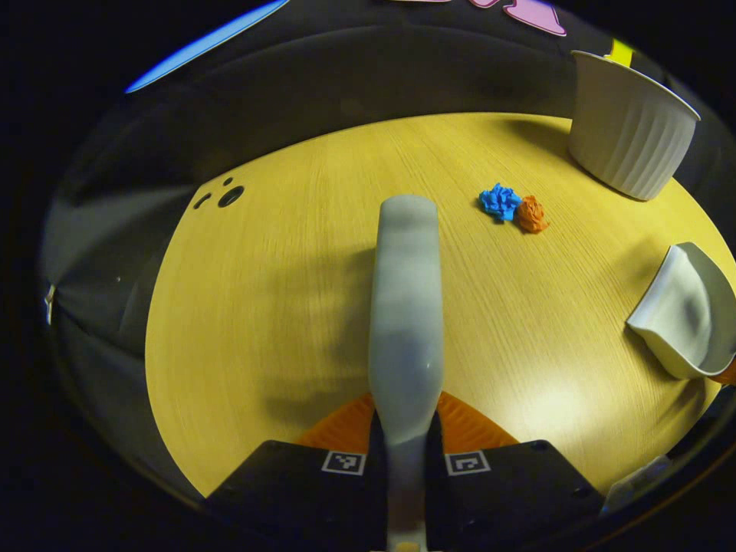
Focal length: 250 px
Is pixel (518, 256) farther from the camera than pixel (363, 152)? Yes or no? no
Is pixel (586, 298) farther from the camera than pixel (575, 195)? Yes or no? no
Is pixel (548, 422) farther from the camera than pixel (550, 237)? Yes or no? no
